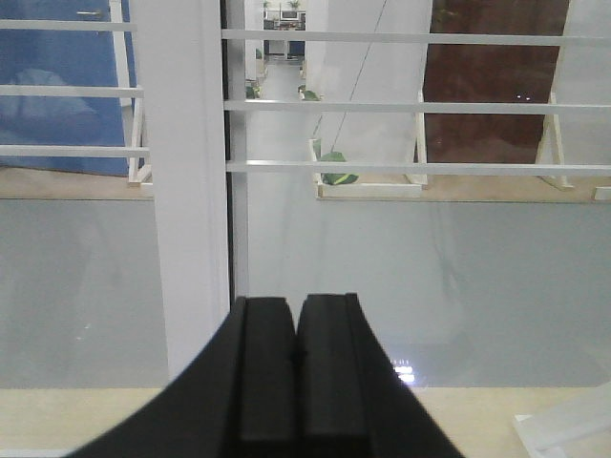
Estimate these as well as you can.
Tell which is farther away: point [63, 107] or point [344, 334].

point [63, 107]

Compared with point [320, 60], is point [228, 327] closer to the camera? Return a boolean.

true

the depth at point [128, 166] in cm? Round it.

54

